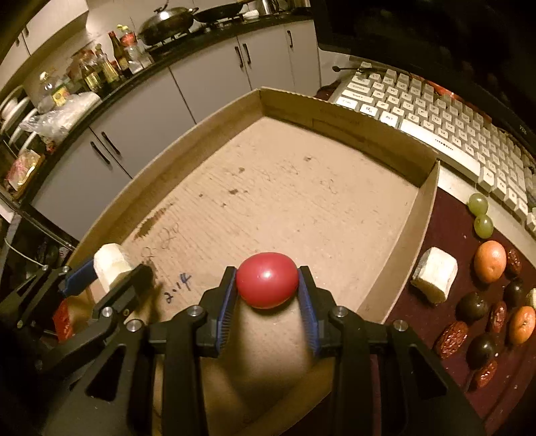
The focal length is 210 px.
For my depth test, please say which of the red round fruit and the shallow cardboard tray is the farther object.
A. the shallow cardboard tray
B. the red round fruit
A. the shallow cardboard tray
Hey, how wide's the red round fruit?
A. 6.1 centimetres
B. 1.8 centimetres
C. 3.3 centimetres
C. 3.3 centimetres
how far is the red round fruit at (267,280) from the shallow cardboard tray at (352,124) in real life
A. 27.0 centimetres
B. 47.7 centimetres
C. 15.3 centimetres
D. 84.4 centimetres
C. 15.3 centimetres
